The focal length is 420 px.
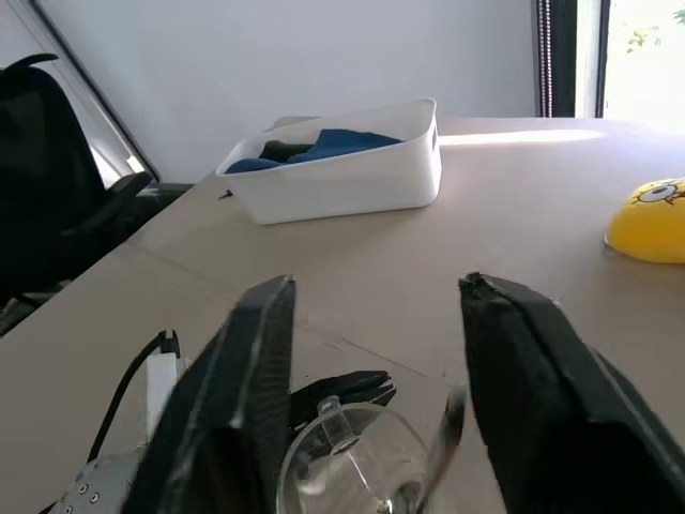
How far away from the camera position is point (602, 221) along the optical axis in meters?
0.36

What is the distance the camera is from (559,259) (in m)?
0.34

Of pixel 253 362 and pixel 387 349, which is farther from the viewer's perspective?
pixel 387 349

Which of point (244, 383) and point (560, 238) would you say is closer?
point (244, 383)

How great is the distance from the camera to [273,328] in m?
0.08

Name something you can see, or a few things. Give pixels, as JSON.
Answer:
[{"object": "spoon handle", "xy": [447, 421]}]

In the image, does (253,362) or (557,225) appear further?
(557,225)

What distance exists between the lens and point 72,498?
212mm

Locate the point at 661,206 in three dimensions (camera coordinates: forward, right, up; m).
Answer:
(0.305, 0.238, 0.037)

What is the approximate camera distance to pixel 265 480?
6.6 cm

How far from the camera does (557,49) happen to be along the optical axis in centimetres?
64.7

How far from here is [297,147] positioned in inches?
22.11

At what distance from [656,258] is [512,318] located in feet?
1.01

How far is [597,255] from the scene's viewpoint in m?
0.33

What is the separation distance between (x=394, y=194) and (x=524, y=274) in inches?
6.37

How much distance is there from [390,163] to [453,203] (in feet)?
0.28

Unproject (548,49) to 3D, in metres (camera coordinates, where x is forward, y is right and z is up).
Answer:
(0.664, 0.338, 0.330)

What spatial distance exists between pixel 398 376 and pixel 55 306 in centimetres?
53.2
